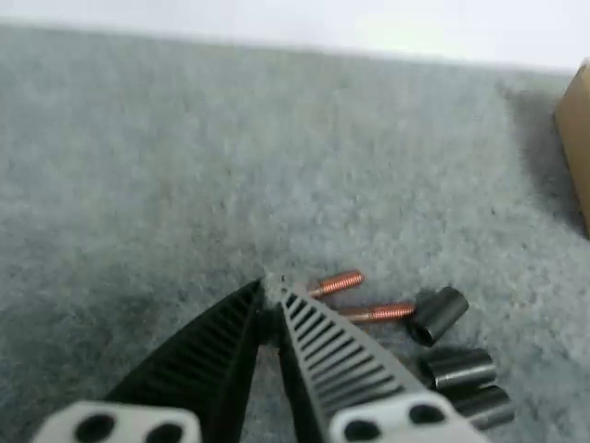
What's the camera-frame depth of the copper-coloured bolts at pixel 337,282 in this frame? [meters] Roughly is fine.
About 0.24 meters from the camera.
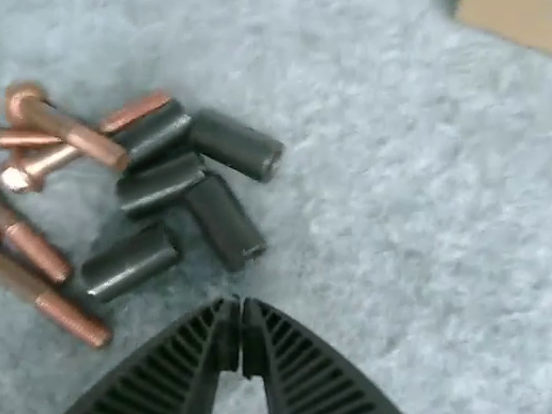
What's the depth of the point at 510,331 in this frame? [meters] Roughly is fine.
About 0.17 meters from the camera.
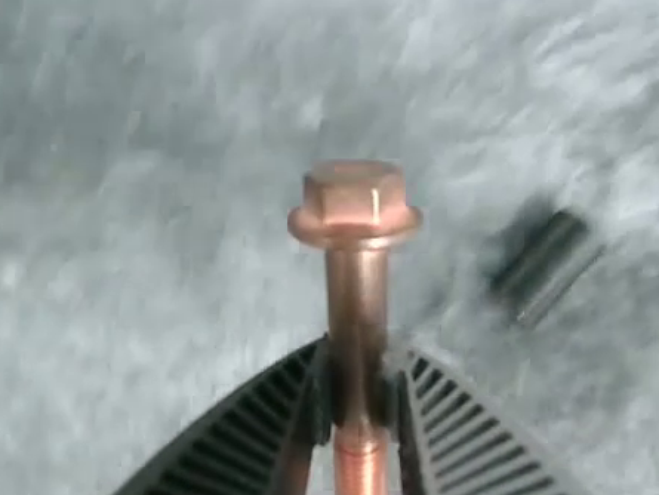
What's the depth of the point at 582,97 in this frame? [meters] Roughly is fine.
About 0.20 meters from the camera.
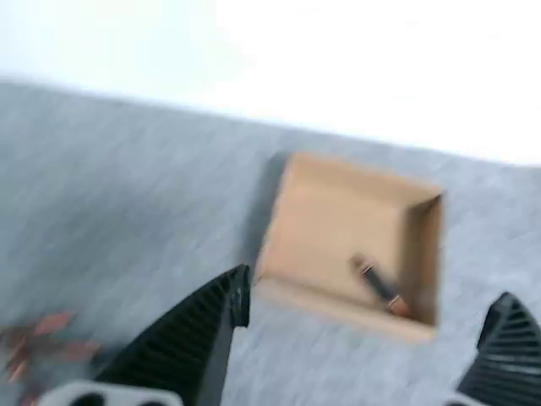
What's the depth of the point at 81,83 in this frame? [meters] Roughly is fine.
About 0.47 meters from the camera.
